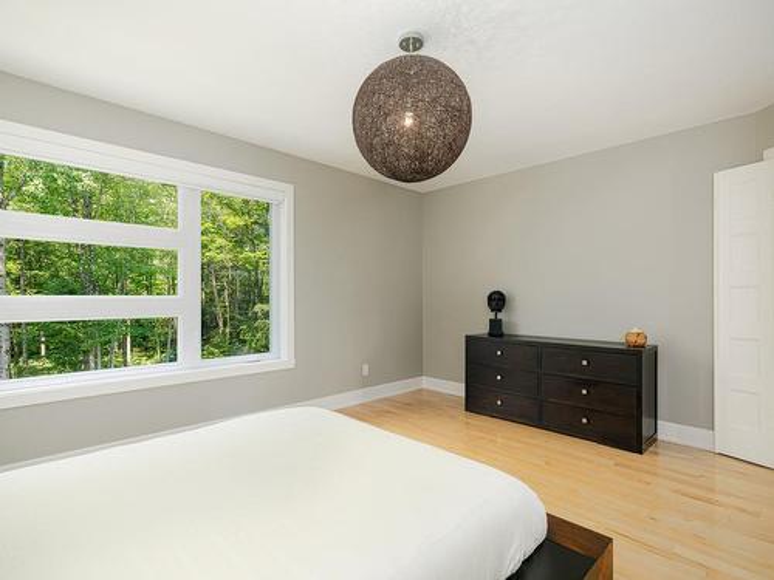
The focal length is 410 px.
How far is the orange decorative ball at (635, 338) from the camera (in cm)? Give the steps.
Edge pixels: (624, 338), (647, 338)
True span ≈ 18.2 cm
Apparent span = 647 − 624 = 23 px
Depth = focal length × true span / apparent span = 410 × 18.2 / 23 = 324.4 cm
